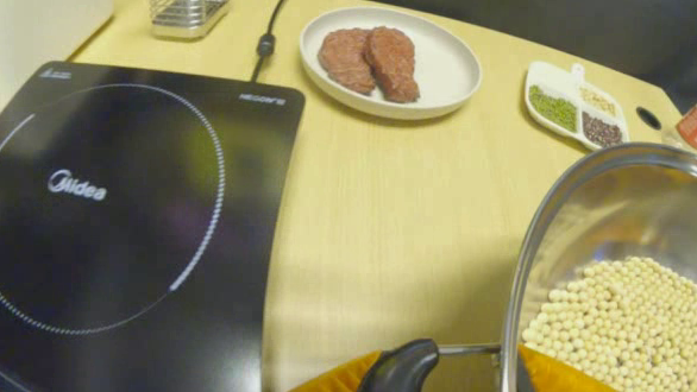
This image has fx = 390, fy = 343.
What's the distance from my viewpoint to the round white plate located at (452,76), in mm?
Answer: about 432mm
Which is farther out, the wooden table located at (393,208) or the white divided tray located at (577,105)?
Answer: the white divided tray
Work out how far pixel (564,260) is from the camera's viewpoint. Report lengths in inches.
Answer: about 7.9in
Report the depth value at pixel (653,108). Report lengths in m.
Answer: about 0.522m
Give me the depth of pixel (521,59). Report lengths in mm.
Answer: about 495mm
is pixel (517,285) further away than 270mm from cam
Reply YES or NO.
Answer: NO
